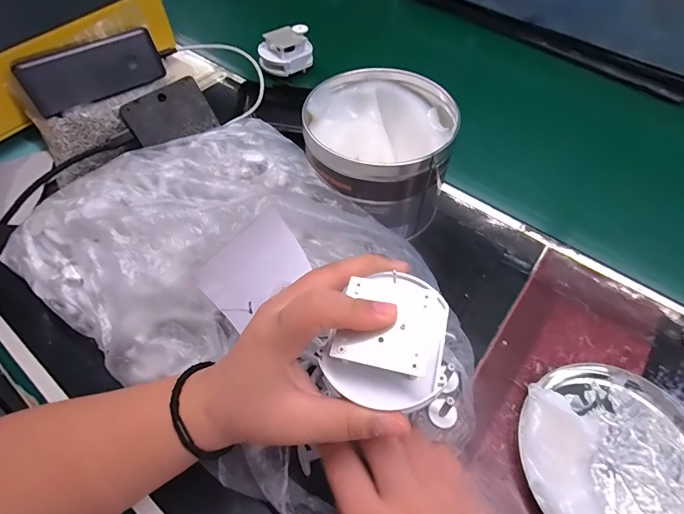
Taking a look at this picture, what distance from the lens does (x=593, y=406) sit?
28.6 centimetres

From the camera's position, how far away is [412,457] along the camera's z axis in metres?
0.204

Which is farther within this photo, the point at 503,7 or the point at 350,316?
the point at 503,7

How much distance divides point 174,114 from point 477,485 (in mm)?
406

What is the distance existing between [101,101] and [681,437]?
58.0 centimetres

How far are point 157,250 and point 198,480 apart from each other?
155mm

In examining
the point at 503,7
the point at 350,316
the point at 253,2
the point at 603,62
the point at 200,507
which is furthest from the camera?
the point at 253,2

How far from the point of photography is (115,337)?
27.2 cm

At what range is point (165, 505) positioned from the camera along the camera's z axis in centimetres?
24.4

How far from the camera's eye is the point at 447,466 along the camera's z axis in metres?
0.215

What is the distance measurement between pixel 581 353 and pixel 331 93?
11.90 inches

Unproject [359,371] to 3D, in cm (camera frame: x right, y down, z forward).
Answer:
(0.9, 5.7, 19.5)

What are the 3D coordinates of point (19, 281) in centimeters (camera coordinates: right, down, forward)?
(-27.9, 2.1, 33.7)

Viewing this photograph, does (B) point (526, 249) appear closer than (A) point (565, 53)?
Yes

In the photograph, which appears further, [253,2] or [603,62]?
[253,2]

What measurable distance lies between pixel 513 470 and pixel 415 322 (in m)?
0.161

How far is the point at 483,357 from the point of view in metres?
0.306

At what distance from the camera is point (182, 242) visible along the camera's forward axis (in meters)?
0.271

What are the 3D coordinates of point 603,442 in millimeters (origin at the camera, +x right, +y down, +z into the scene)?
(183, 129, 272)

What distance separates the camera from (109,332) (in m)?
0.273

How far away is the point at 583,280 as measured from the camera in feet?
1.137

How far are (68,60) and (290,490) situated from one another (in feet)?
1.383

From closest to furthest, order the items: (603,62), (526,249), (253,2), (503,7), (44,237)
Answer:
(44,237) < (526,249) < (603,62) < (503,7) < (253,2)
